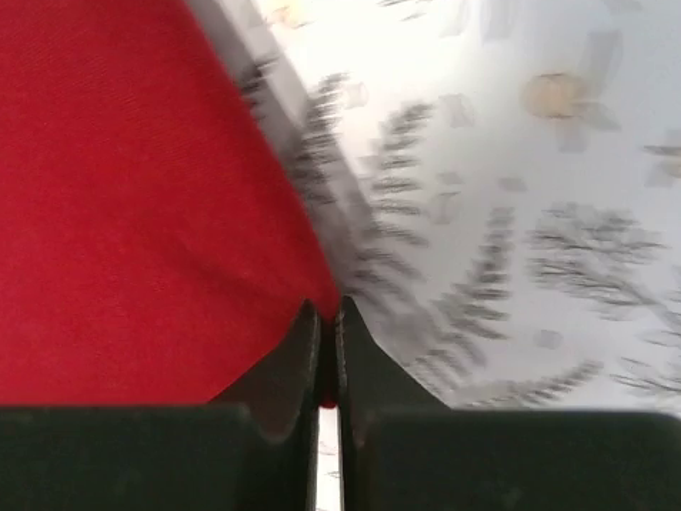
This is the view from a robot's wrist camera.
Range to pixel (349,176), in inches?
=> roughly 5.3 in
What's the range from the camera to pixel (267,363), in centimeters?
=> roughly 9.8 cm
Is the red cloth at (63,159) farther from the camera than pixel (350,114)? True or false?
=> true
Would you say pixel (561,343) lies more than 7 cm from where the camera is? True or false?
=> true
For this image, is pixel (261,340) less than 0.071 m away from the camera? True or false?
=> false
